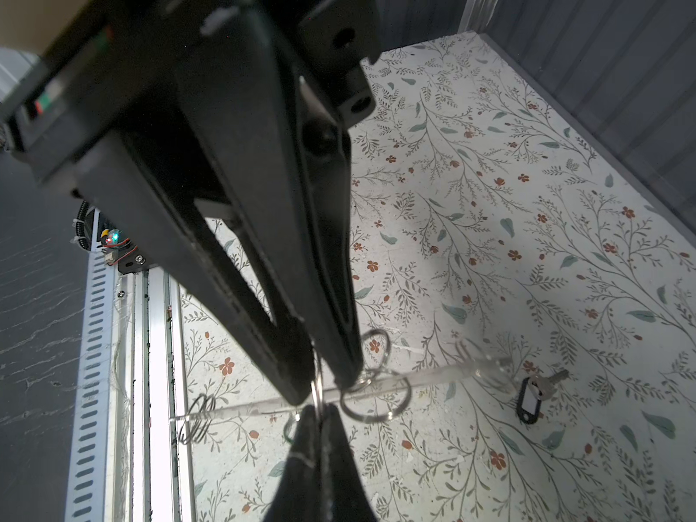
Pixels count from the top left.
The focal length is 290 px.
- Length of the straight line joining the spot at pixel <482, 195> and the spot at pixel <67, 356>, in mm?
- About 625 mm.
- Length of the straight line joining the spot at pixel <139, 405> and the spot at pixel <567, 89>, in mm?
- About 856 mm.
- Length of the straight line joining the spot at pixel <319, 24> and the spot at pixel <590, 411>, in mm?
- About 444 mm.
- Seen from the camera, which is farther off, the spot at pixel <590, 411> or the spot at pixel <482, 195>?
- The spot at pixel <482, 195>.
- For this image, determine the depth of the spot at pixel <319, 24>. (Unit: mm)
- About 83 mm.
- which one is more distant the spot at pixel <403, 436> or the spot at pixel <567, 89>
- The spot at pixel <567, 89>.
